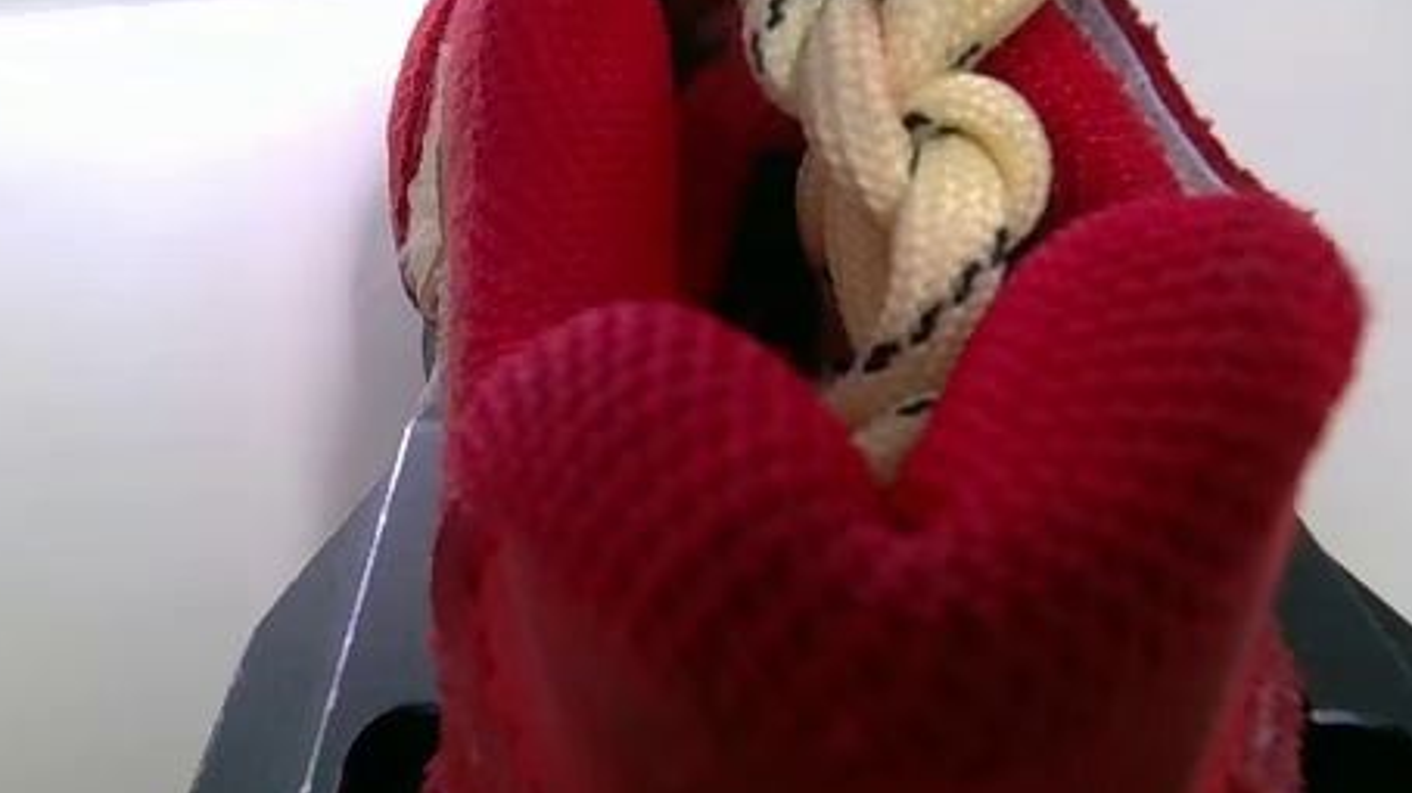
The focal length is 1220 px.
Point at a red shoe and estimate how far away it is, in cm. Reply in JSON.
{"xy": [766, 691], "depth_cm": 5.3}
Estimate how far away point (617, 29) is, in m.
0.067
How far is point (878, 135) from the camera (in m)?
0.063
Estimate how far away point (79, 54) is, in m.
0.192
